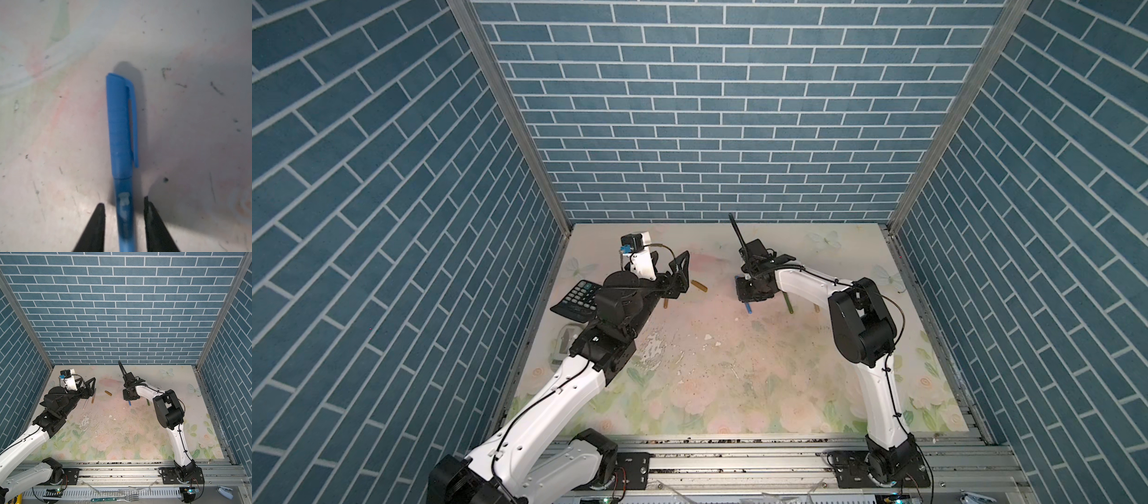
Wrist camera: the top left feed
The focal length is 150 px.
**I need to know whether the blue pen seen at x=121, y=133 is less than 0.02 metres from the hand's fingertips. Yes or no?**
no

